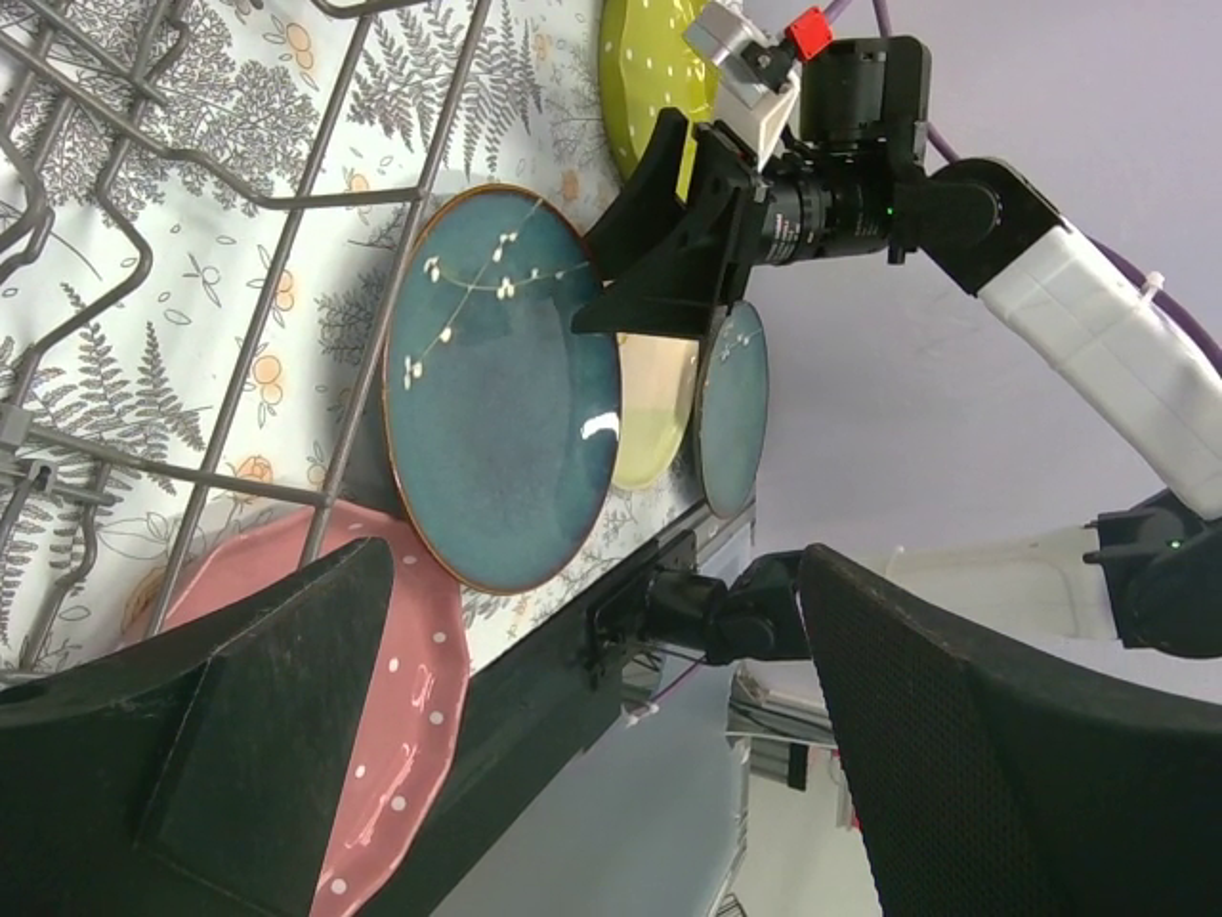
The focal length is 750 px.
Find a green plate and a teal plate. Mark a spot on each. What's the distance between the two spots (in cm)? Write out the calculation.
Green plate: pixel (652, 71), depth ≈ 54.1 cm
Teal plate: pixel (503, 400), depth ≈ 42.1 cm
Offset across the image ≈ 26.6 cm
Depth offset = 54.1 - 42.1 = 12.0 cm
Distance = √(offset across the image² + depth offset²) = √(26.6² + 12.0²) = 29.2 cm
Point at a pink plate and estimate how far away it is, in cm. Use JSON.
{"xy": [417, 688], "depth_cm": 38.3}
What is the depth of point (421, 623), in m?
0.378
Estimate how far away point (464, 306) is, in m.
0.386
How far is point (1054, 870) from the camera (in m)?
0.067
